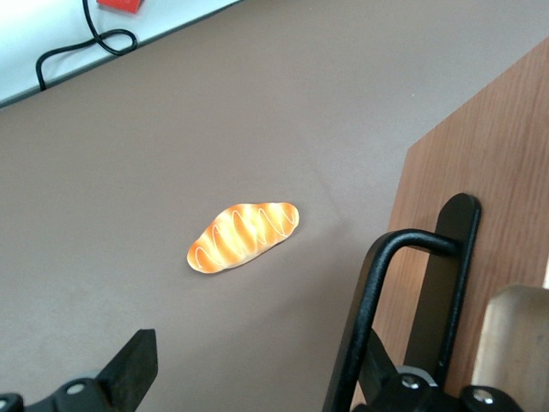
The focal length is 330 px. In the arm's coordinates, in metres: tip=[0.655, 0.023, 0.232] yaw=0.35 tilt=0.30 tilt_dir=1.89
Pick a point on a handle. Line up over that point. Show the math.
Handle: at (403, 293)
Spot straight below the gripper: (264, 282)
Error right in the picture ≈ 0.082 m
Error up in the picture ≈ 0.008 m, after correcting for the viewing angle (in raw pixels, the point is below the landing spot)
Picture right, in the arm's axes = (cos(yaw), sin(yaw)) = (cos(0.35), sin(0.35)) = (0.939, 0.343)
Picture up, in the arm's axes = (-sin(yaw), cos(yaw)) = (-0.343, 0.939)
Move = error right × picture right + error up × picture up = 0.082 × (0.939, 0.343) + 0.008 × (-0.343, 0.939) = (0.074, 0.036) m
Goal = tip + move = (0.655, 0.023) + (0.074, 0.036) = (0.729, 0.059) m
Distance to move = √(0.074² + 0.036²) = 0.082 m
Lined up before moving (within 0.02 m)? 0.082 ≥ 0.02, so no
